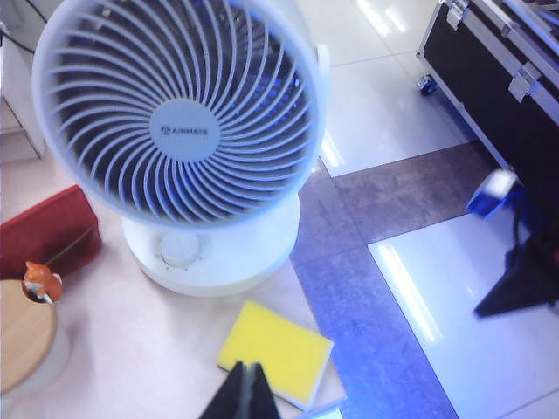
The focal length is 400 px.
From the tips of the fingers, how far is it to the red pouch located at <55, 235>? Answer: about 40.0 cm
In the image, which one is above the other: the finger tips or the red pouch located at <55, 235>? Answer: the red pouch located at <55, 235>
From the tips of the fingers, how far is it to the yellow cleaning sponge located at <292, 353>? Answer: about 31.8 cm
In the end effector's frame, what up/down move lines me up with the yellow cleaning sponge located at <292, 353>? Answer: down by 23.6 cm
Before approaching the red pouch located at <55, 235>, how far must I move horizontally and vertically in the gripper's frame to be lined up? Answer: left by 23.7 cm / down by 14.7 cm
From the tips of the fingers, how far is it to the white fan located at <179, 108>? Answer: about 20.0 cm
